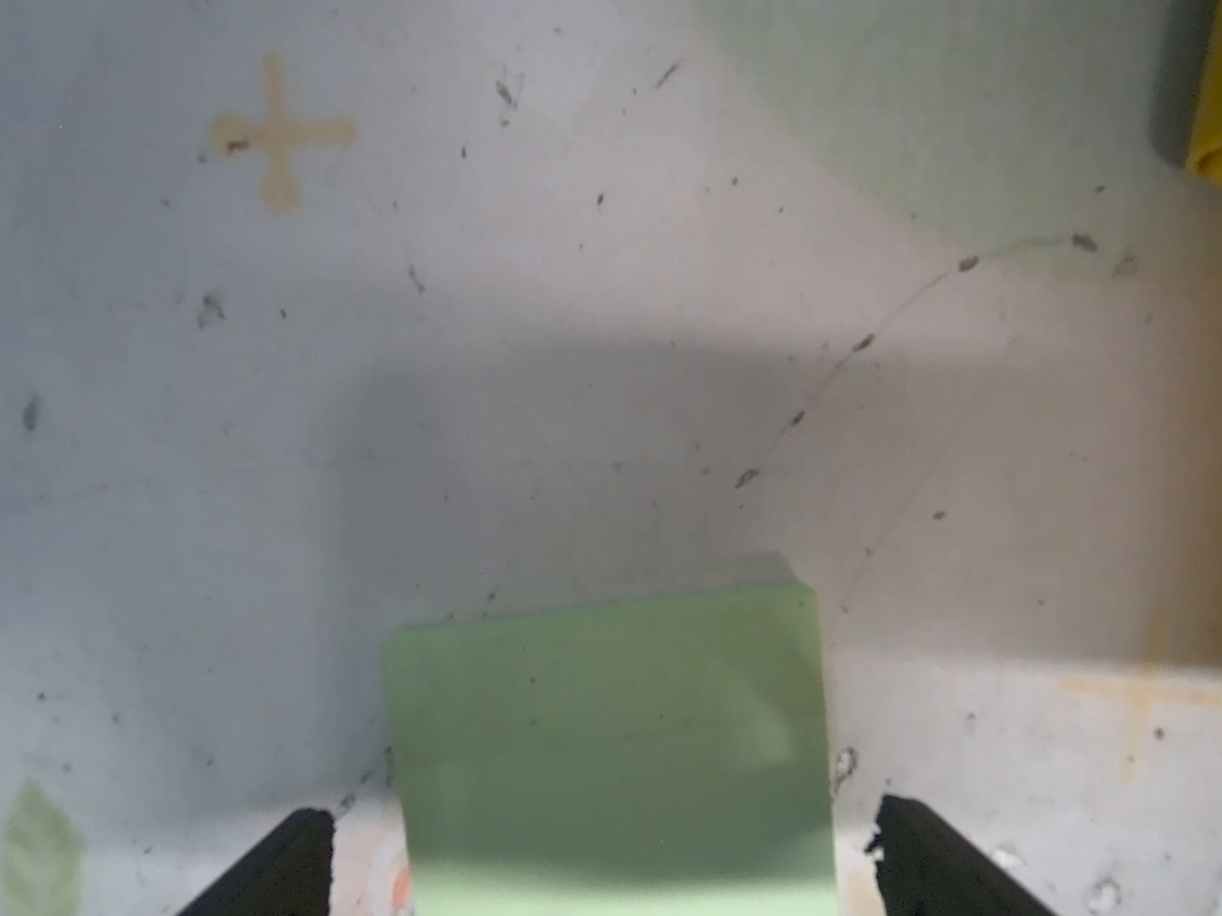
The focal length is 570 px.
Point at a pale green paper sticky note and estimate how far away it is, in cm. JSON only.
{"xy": [608, 744], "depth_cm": 10.7}
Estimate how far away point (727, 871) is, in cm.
11.0
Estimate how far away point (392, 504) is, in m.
0.102
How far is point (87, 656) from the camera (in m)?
0.103
